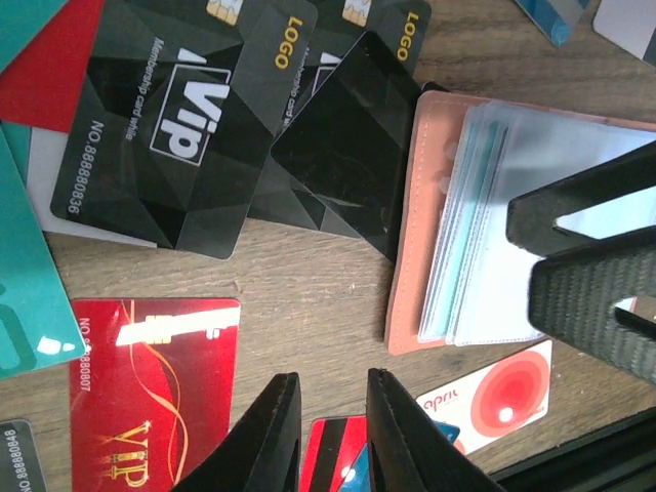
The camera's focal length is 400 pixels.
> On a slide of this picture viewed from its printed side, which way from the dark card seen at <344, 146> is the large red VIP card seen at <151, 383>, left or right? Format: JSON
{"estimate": "left"}
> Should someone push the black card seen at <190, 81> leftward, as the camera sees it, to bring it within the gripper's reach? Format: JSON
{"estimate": "no"}
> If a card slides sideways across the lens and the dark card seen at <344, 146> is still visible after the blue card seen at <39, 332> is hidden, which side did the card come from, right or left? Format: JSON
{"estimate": "left"}
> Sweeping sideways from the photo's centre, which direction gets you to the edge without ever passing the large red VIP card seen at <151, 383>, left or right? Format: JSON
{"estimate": "right"}
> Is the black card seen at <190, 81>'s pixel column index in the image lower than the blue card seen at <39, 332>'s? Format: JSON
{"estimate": "no"}
